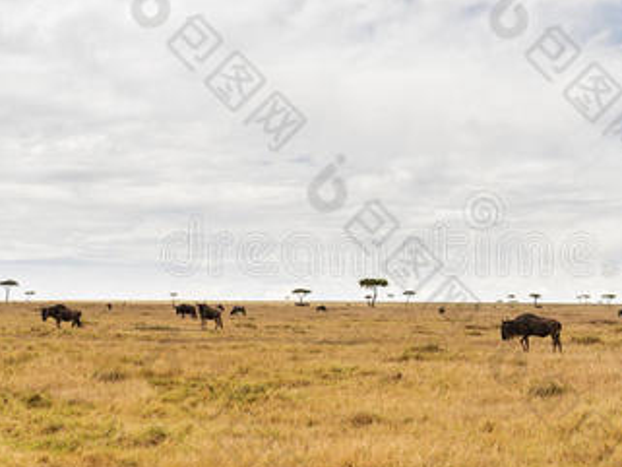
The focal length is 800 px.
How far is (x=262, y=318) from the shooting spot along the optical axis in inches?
3089

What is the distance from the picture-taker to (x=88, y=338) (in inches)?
1761

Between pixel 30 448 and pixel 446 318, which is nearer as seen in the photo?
pixel 30 448

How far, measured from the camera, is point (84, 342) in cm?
4126

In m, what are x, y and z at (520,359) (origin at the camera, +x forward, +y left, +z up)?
(31.85, -8.46, -5.11)

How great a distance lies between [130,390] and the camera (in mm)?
23068

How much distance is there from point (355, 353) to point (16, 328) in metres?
29.2

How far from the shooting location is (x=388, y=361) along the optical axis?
31.2 m

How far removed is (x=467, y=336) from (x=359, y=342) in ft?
29.0

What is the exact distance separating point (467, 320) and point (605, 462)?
6228 centimetres

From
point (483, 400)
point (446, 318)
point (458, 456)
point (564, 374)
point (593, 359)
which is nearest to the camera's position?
point (458, 456)

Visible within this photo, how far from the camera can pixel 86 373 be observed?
89.7 feet

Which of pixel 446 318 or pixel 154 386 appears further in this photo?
pixel 446 318

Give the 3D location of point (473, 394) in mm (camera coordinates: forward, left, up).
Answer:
(21664, -4457, -4409)

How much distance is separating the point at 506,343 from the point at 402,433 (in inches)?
1050

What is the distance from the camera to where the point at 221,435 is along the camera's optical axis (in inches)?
658

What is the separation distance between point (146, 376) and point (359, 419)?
1070cm

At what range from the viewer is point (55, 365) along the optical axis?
29.1 metres

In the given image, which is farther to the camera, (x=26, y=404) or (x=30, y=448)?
(x=26, y=404)

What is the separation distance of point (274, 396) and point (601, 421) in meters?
8.72

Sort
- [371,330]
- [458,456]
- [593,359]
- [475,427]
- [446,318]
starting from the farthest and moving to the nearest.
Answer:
[446,318] → [371,330] → [593,359] → [475,427] → [458,456]

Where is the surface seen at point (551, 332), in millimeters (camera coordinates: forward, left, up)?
(39378, -12049, -4980)

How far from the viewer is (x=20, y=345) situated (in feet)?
124
